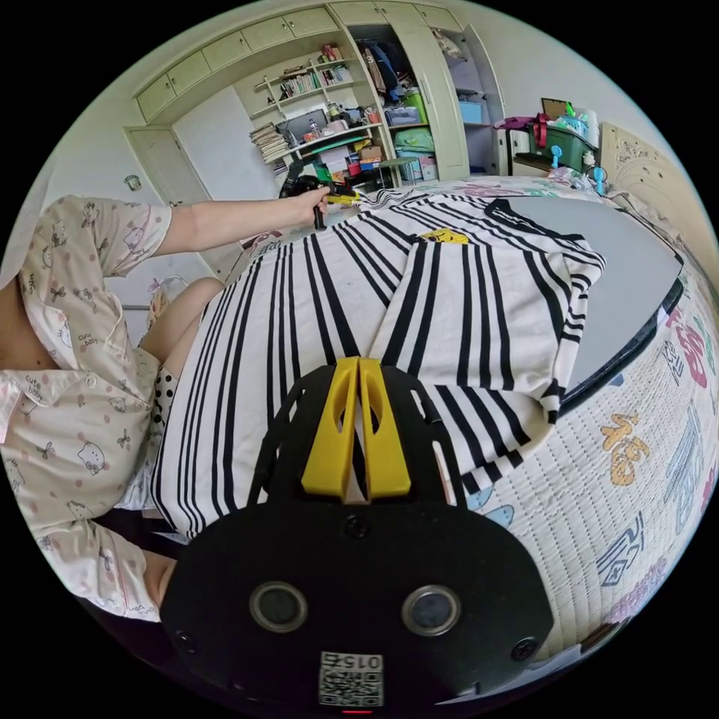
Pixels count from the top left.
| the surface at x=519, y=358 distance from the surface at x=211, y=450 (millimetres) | 435 |
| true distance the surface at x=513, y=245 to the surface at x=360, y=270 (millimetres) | 327 |
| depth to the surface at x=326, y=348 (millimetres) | 303 |
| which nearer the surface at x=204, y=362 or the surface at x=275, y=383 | surface at x=275, y=383 |
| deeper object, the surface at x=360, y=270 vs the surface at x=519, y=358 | surface at x=360, y=270 |
